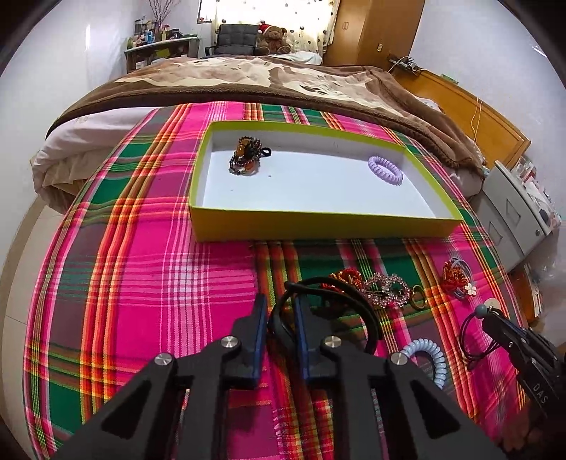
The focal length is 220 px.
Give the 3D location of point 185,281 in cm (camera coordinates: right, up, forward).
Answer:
(-6.1, -2.5, 13.2)

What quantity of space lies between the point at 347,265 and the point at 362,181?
0.124m

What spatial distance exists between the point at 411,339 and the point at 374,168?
0.685ft

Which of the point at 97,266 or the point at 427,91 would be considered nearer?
the point at 97,266

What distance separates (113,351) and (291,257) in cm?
14.2

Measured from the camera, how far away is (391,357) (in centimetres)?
6.5

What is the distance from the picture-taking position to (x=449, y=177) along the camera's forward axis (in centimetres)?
32.5

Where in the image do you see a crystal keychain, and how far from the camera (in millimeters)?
[386, 292], 152 millimeters

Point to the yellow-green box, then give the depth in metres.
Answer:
[318,226], 0.155 metres

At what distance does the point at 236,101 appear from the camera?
1.417ft

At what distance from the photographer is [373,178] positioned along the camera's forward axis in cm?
24.3

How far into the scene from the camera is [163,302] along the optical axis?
122 millimetres

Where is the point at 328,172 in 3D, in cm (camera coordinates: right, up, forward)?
(5.4, 8.0, 23.1)

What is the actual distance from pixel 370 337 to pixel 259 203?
0.135 metres

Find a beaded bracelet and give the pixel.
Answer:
(246,156)

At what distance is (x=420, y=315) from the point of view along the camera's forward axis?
144mm

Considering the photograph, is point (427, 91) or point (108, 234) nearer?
point (108, 234)

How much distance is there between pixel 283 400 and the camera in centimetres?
9.9

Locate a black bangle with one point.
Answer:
(364,311)

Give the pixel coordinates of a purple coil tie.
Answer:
[386,170]

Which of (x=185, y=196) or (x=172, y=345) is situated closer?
(x=172, y=345)

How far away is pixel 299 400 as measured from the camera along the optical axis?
0.329 ft
